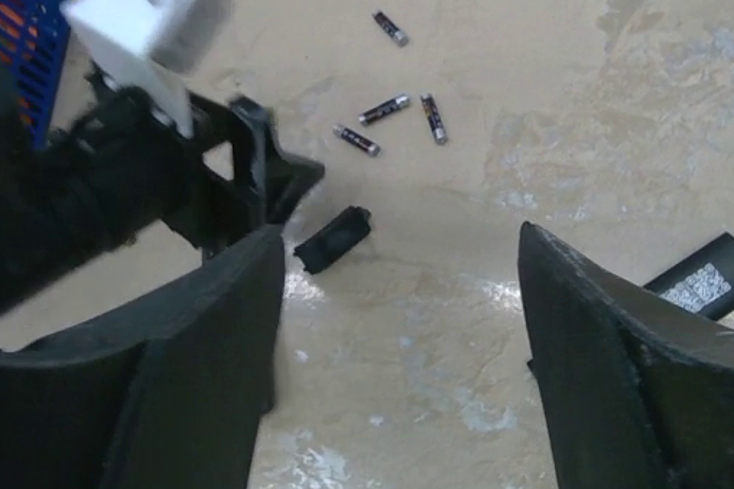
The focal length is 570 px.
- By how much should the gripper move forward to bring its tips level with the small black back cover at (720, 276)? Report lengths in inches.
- Around 3.4 in
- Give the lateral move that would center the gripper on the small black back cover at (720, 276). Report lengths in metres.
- Right by 0.191 m
